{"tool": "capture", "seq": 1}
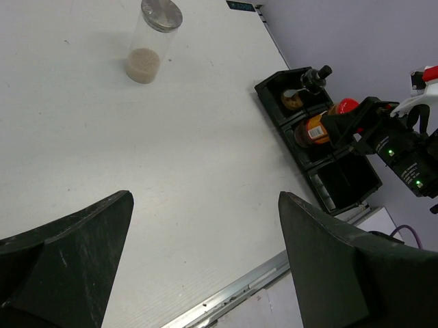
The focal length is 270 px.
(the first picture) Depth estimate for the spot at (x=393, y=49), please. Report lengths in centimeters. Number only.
64.9
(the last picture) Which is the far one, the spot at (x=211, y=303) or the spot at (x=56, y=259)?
spot at (x=211, y=303)
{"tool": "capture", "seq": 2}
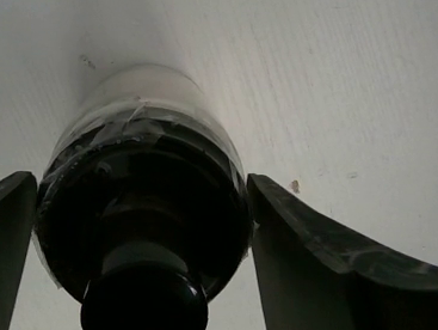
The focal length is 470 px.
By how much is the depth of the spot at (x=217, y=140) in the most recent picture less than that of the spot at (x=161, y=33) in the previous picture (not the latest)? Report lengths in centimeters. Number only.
31.2
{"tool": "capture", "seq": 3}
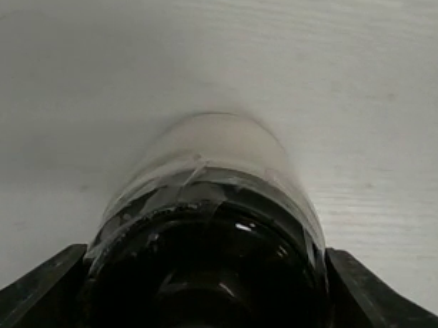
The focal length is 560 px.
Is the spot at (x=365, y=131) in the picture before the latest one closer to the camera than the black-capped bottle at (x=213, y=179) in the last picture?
No
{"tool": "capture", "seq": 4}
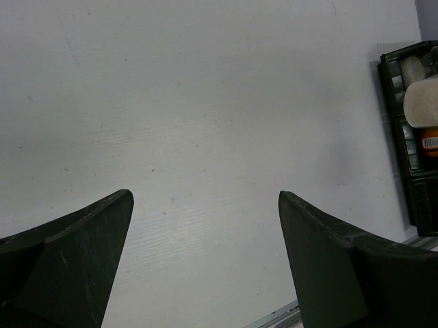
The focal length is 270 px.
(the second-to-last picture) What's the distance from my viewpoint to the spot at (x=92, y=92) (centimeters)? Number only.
22.6
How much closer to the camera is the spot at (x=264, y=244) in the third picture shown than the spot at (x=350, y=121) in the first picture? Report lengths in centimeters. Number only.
32.0
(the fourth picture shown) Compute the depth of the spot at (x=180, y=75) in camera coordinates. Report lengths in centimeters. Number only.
35.3
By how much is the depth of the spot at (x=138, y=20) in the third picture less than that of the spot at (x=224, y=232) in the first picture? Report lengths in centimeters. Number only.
28.4
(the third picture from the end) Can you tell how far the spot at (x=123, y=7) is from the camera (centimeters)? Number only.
20.5
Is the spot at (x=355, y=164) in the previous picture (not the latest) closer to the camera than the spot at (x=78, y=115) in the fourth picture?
Yes
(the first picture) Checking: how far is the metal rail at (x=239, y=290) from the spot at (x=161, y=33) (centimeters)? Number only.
46.4
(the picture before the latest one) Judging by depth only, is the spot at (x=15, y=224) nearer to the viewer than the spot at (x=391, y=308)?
No
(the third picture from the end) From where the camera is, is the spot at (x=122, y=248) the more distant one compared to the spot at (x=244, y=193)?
No
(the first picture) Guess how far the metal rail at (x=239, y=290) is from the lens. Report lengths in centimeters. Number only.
47.8
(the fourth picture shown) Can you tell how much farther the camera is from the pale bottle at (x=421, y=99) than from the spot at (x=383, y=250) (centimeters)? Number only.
26.4
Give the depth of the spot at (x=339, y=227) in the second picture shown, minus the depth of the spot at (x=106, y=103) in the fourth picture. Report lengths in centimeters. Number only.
-20.8
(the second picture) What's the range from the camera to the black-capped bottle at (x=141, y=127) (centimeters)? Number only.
11.7
